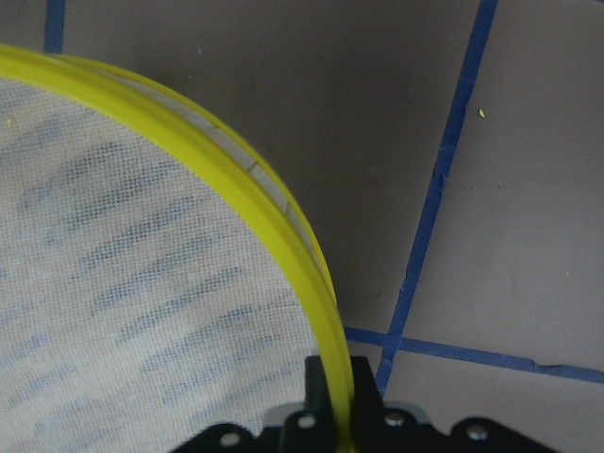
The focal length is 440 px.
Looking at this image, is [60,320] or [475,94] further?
[475,94]

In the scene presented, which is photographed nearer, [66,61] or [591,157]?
[66,61]

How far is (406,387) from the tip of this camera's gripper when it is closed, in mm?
171

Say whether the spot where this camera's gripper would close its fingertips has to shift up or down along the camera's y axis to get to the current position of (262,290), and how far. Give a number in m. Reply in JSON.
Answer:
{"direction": "up", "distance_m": 0.036}

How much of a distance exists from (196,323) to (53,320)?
4.9cm

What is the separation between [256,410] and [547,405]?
25.8 cm

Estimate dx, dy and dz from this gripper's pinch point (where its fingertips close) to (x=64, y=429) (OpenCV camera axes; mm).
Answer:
(-100, 18, 2)

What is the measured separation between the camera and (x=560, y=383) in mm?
312

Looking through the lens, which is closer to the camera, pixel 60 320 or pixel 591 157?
pixel 60 320

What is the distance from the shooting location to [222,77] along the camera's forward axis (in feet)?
0.825

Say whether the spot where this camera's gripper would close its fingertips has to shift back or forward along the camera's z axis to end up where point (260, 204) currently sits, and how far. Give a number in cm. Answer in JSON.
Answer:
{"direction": "back", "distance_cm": 4.8}

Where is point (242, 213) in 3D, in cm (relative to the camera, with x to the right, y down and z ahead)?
(-1.6, -0.3, 11.2)

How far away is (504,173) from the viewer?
0.887 feet

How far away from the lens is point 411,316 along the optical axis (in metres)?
0.295

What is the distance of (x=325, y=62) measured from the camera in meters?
0.251

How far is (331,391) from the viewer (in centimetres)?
12.5

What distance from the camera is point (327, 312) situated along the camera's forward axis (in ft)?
0.397

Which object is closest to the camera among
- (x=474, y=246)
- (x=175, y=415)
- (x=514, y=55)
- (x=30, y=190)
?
(x=30, y=190)

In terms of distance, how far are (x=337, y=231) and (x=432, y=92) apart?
10.0 centimetres

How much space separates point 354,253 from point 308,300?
0.166 metres

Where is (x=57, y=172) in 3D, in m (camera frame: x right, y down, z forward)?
(-0.077, -0.017, 0.137)

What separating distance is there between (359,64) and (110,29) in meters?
0.140

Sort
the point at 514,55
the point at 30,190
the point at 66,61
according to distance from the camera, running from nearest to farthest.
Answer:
the point at 66,61
the point at 30,190
the point at 514,55

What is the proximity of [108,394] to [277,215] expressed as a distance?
100mm

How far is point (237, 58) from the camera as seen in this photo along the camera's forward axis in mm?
249

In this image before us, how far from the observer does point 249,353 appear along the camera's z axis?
0.504 feet

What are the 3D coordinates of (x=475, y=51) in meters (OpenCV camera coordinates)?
(0.098, -0.100, 0.251)
